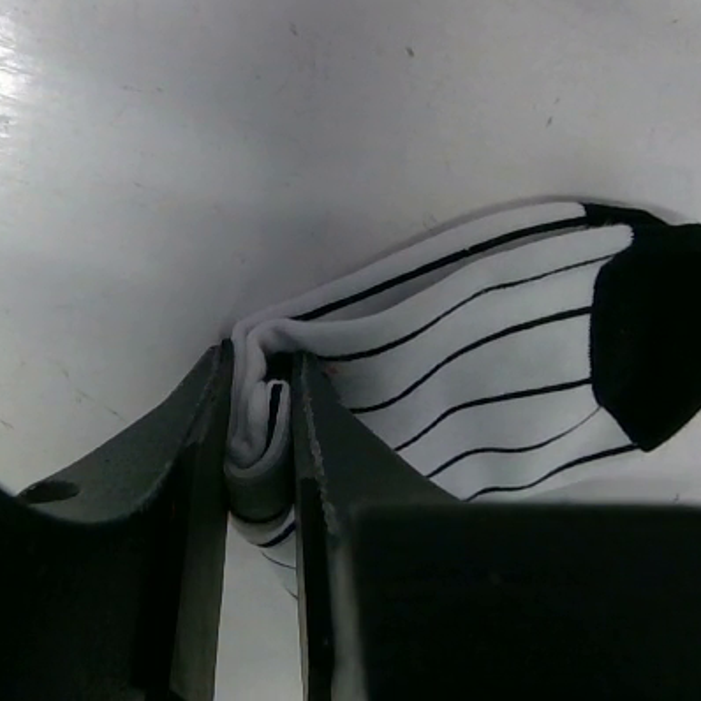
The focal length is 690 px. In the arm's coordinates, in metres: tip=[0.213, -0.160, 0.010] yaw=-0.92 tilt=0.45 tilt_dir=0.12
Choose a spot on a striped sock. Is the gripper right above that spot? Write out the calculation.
Striped sock: at (490, 358)
Spot straight below the gripper: (266, 364)
Gap right in the image ≈ 0.054 m
Gap up in the image ≈ -0.007 m
Image right, in the arm's axes = (cos(yaw), sin(yaw)) = (cos(-0.92), sin(-0.92)) = (0.606, -0.796)
Image up, in the arm's axes = (-sin(yaw), cos(yaw)) = (0.796, 0.606)
Move = gap right × image right + gap up × image up = 0.054 × (0.606, -0.796) + (-0.007) × (0.796, 0.606) = (0.027, -0.047) m
Goal = tip + move = (0.213, -0.160) + (0.027, -0.047) = (0.240, -0.207) m
Length of the move = √(0.027² + (-0.047)²) = 0.054 m
Lined up (within 0.02 m)? 0.054 ≥ 0.02, so no
